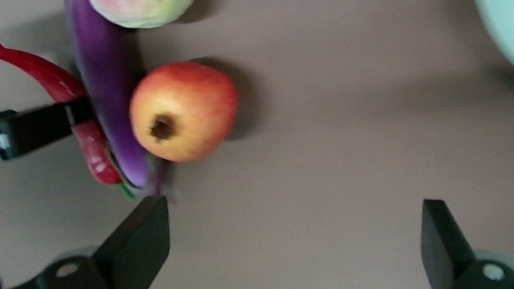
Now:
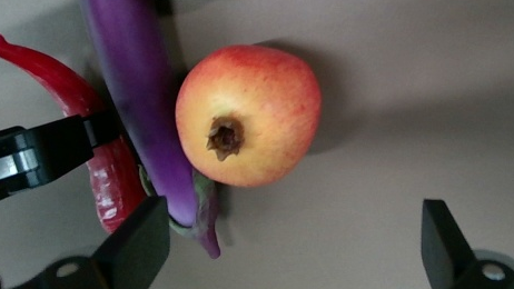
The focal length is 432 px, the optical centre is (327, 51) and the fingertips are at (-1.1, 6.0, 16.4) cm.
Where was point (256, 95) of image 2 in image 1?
[185, 101]
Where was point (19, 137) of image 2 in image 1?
[1, 124]
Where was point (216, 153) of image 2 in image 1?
[156, 139]
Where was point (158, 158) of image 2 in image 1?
[120, 136]
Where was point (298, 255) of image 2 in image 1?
[223, 212]
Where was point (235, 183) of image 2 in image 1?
[169, 159]
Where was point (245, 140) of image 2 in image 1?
[175, 131]
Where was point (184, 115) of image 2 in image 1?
[135, 110]
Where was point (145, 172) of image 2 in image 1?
[110, 146]
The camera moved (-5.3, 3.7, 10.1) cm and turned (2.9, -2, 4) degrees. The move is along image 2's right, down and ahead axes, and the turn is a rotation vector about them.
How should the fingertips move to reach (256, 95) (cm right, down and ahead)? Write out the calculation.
In image 1: (185, 101)
Lens distortion: small
With the camera's turn undone = (185, 101) rotated by (-2.9, 2, -4) degrees = (205, 132)
Shift in x = 205 - 256 = -51 px
Pixels from centre = 205 - 327 = -122 px
Depth = (focal length * move right - pixels from centre * move ahead) / shift = (432 * (-5.3) - (-122) * 10.1) / (-51) = (-2289.6 - (-1232.2)) / (-51) = -1057.4 / (-51) = 20.7 cm
Right of the camera = (x - centre x) * depth / focal length = (256 - 327) * 20.7 / 432 = -3.4 cm
Down from the camera = (y - centre y) * depth / focal length = (95 - 51) * 20.7 / 432 = 2.1 cm
Offset = (right, down, depth) - fingertips = (-3.4, 2.1, 20.7) - (-1.1, 6.0, 16.4) = (-2.3, -3.9, 4.3) cm
Would the fingertips close on that exact spot? no
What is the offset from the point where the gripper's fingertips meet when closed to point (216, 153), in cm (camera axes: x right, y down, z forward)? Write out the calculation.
In image 1: (156, 139)
Lens distortion: small
With the camera's turn undone = (156, 139) rotated by (-2.9, 2, -4) degrees = (178, 172)
Shift in x = 178 - 216 = -38 px
Pixels from centre = 178 - 327 = -149 px
Depth = (focal length * move right - pixels from centre * move ahead) / shift = (432 * (-5.3) - (-149) * 10.1) / (-38) = (-2289.6 - (-1504.9)) / (-38) = -784.7 / (-38) = 20.7 cm
Right of the camera = (x - centre x) * depth / focal length = (216 - 327) * 20.7 / 432 = -5.3 cm
Down from the camera = (y - centre y) * depth / focal length = (153 - 51) * 20.7 / 432 = 4.9 cm
Offset = (right, down, depth) - fingertips = (-5.3, 4.9, 20.7) - (-1.1, 6.0, 16.4) = (-4.2, -1.1, 4.3) cm
Would the fingertips close on that exact spot? no
